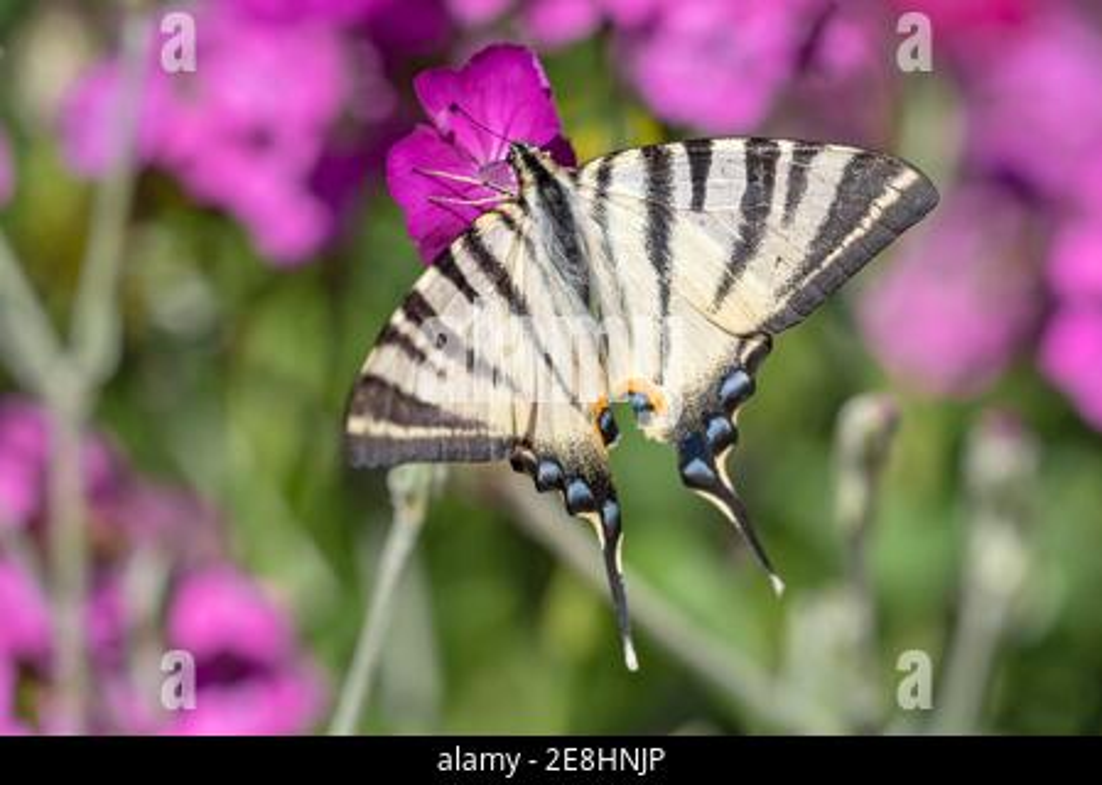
Is the butterfly at <622, 315>'s width under 40 millimeters?
No

